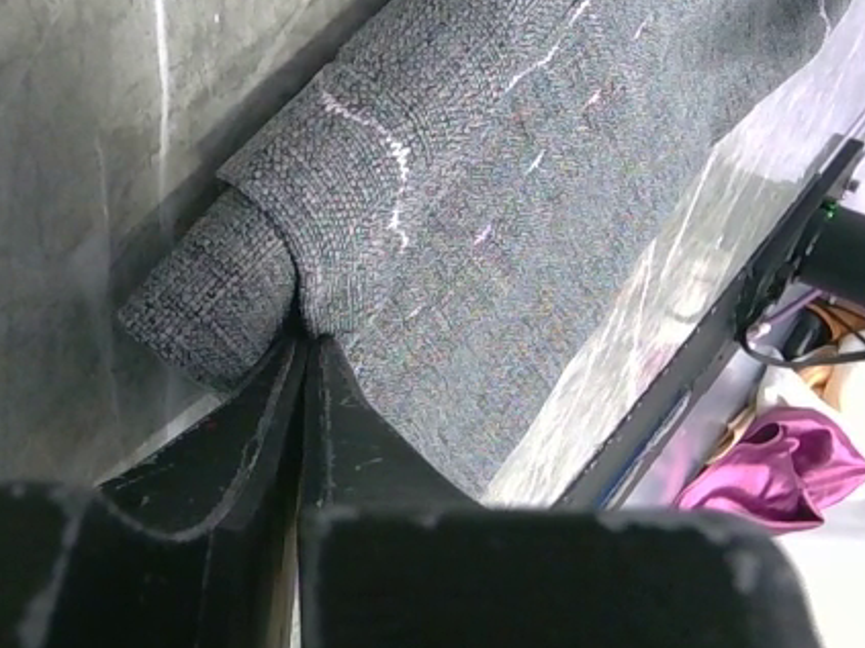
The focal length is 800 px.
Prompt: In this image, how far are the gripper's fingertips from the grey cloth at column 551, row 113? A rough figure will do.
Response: around 81 millimetres

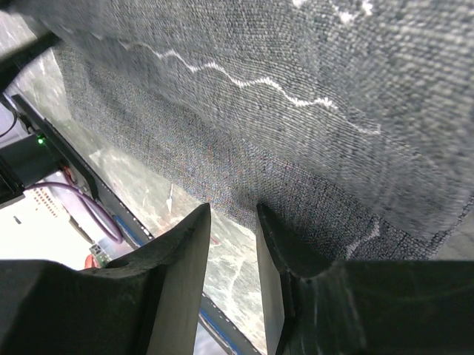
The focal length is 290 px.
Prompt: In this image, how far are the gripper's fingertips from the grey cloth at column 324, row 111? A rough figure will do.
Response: around 76 millimetres

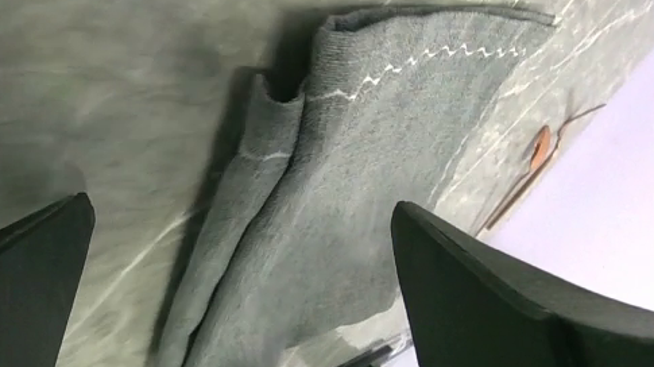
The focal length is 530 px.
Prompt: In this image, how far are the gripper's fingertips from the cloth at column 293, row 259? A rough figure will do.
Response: around 144 millimetres

